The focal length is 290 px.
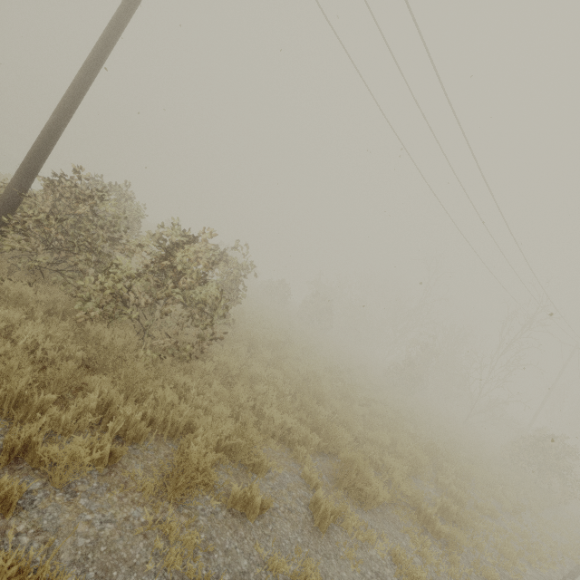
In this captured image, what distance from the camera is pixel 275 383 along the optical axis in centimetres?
808

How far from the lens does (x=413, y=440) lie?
34.6 ft

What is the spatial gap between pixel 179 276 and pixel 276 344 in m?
6.22

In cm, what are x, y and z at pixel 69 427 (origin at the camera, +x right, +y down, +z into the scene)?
(-257, 160, 337)

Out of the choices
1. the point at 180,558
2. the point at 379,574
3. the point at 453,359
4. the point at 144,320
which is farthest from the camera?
the point at 453,359

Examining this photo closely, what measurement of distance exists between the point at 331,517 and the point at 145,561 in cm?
255

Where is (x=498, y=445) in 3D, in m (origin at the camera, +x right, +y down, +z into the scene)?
(16.12, 11.99, 22.38)

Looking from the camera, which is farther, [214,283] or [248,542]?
[214,283]

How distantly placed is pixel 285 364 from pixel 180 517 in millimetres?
7458

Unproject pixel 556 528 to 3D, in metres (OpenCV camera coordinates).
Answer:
(9.92, 8.88, 10.78)

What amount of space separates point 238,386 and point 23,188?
559 centimetres

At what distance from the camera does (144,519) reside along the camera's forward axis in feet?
9.75

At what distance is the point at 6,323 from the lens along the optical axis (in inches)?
179

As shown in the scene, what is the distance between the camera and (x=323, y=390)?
31.0 ft

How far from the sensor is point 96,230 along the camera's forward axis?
22.1ft

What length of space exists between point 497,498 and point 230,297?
1183 centimetres

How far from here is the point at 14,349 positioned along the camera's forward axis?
12.8 feet

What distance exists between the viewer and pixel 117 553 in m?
2.58

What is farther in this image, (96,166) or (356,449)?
(96,166)

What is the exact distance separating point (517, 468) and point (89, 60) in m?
23.7

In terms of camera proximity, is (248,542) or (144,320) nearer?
(248,542)

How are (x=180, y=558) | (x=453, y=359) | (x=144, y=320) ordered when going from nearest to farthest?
(x=180, y=558) < (x=144, y=320) < (x=453, y=359)

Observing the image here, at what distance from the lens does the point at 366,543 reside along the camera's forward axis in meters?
4.48
